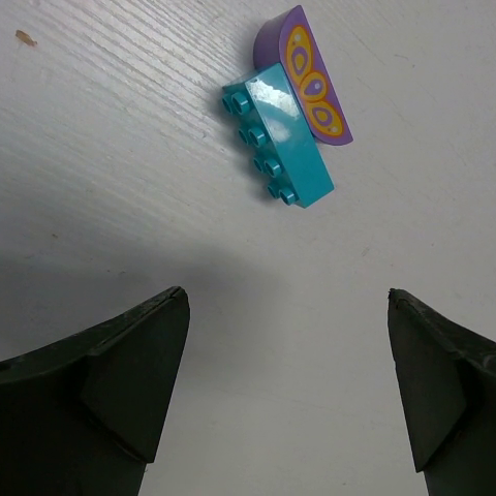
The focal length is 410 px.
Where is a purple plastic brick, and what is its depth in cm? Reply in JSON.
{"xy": [271, 41], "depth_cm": 17.6}
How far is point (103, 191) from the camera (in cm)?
18.3
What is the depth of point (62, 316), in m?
0.190
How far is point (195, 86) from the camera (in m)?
0.188
